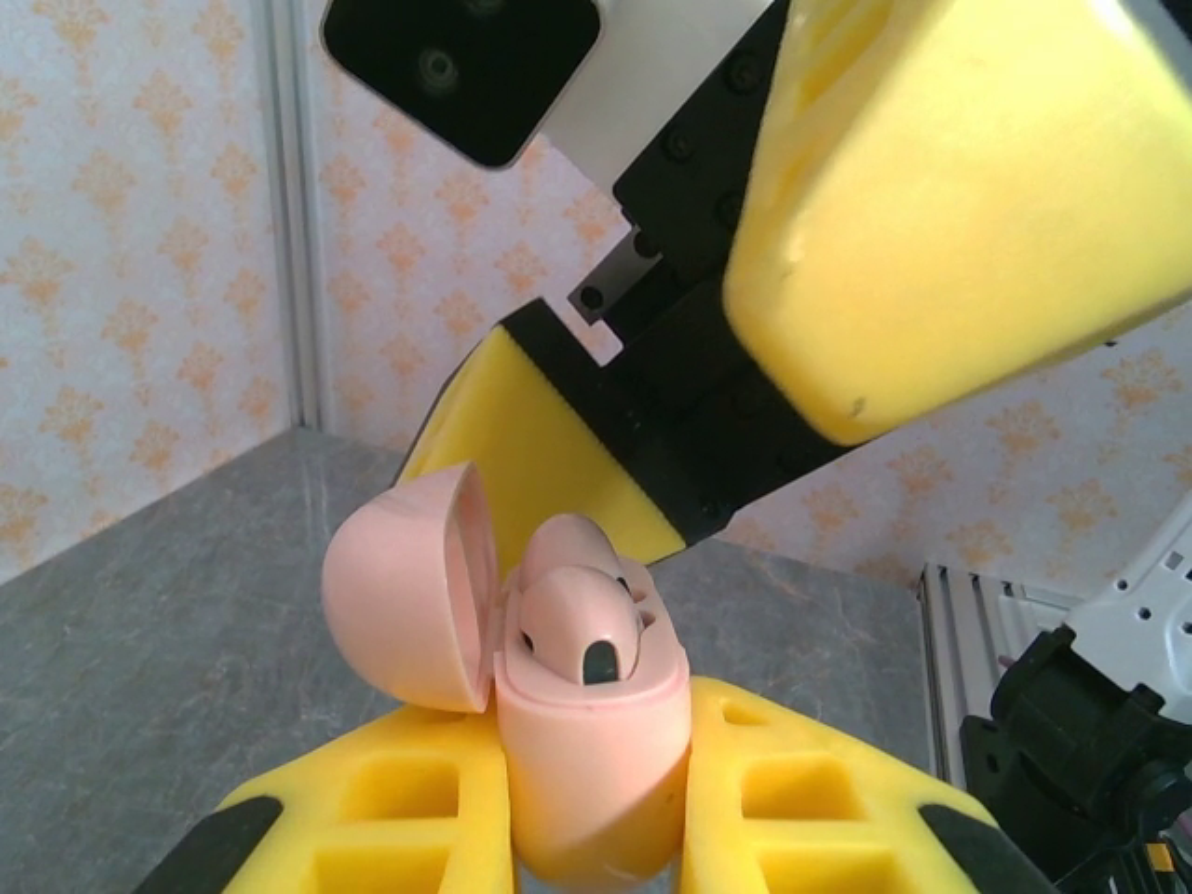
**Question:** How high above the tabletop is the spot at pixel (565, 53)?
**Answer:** 40.0 cm

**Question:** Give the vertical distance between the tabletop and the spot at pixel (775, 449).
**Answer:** 33.3 cm

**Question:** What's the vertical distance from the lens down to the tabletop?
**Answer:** 39.5 cm

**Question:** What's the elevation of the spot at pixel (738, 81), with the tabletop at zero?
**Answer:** 39.8 cm

